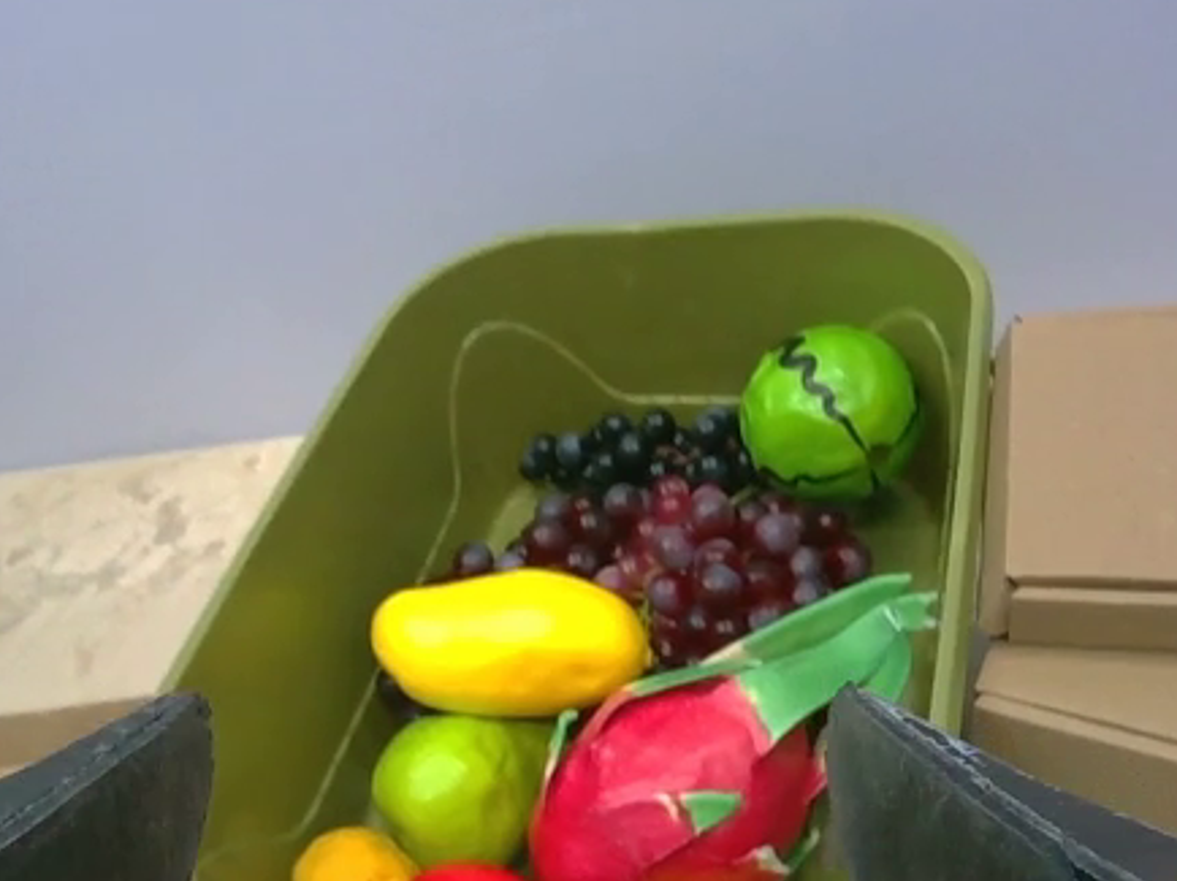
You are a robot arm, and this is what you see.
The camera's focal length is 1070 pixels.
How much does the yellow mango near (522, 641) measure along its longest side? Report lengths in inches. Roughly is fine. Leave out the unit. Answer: 5
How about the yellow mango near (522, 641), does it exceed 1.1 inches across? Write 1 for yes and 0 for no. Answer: 1
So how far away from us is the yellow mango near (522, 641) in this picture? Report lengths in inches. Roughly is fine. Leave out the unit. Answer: 17
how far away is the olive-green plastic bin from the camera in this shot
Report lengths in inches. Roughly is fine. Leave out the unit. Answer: 22
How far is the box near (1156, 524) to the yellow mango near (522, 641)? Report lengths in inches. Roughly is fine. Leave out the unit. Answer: 9
